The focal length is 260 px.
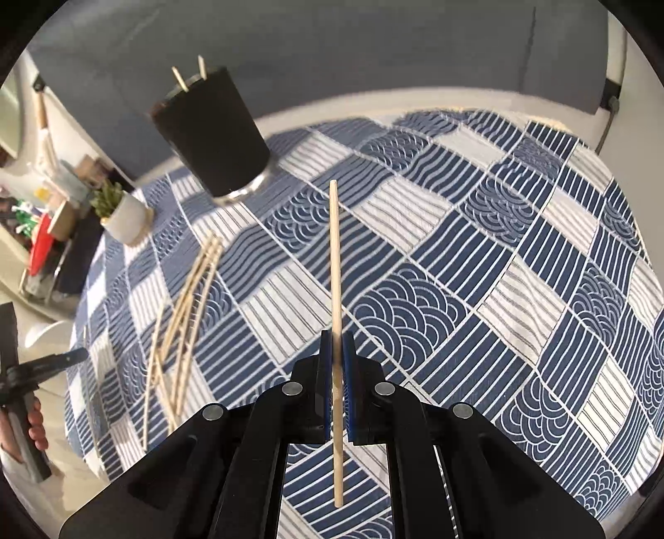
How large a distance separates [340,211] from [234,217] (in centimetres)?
13.7

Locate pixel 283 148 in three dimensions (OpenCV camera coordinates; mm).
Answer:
(-71, -189, 339)

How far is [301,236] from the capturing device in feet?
0.84

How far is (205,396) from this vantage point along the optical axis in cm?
20.3

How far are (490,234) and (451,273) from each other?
61 millimetres

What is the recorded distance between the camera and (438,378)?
6.61 inches

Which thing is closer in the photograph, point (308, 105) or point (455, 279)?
point (455, 279)

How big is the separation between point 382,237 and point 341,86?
1.017 feet

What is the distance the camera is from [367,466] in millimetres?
150

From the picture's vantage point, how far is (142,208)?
335 millimetres

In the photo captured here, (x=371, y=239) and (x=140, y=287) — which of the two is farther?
(x=140, y=287)

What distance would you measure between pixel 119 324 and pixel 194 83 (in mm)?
336

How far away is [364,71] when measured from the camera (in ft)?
1.04

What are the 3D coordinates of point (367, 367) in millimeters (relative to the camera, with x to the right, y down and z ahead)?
(13, 35, 92)

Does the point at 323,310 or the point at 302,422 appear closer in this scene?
the point at 302,422

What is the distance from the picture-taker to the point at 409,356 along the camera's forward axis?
18.1 cm

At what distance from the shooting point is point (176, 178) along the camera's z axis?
0.39 m

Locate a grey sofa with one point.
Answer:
(332,49)
